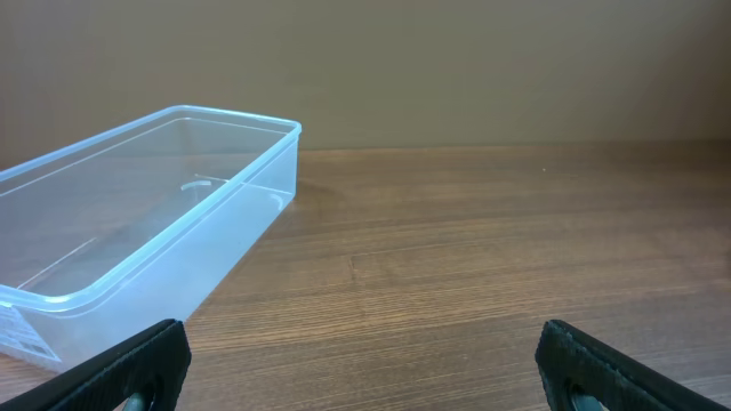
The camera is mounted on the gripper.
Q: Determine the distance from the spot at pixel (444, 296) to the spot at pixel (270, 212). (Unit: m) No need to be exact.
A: 0.21 metres
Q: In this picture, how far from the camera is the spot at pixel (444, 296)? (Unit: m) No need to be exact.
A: 0.35 metres
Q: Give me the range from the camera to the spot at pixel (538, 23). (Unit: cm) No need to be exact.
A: 59 centimetres
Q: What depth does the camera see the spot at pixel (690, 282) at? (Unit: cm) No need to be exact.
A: 38 centimetres
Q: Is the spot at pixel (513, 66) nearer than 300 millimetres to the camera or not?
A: No
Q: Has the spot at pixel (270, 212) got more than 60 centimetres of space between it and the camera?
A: No
